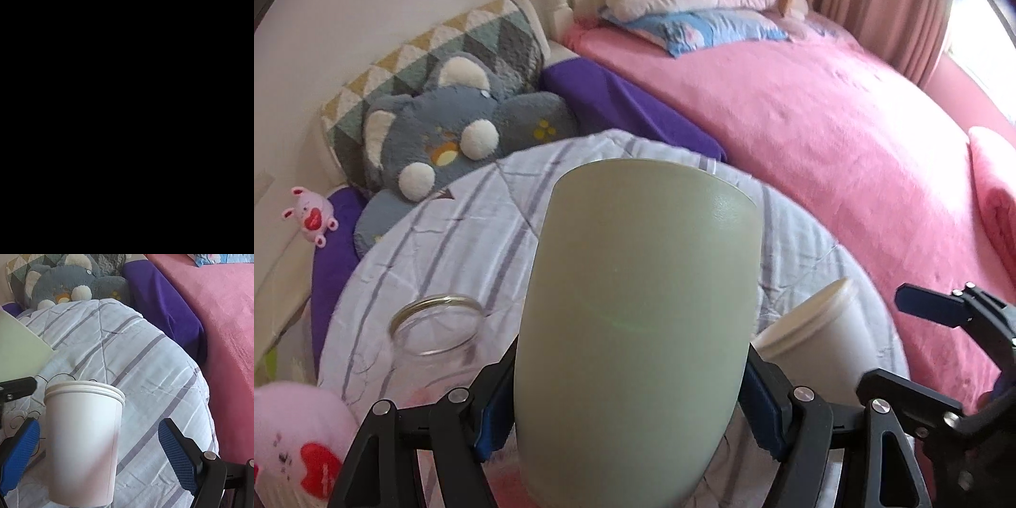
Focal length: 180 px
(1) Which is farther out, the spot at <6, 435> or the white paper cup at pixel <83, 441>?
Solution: the spot at <6, 435>
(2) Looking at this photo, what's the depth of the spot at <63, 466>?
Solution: approx. 10.6cm
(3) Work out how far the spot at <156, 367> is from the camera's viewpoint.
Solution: approx. 20.3cm
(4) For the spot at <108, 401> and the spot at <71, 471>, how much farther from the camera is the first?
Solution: approx. 2.6cm
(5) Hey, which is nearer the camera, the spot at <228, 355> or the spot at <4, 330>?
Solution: the spot at <4, 330>
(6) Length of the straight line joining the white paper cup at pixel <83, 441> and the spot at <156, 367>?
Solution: approx. 12.3cm
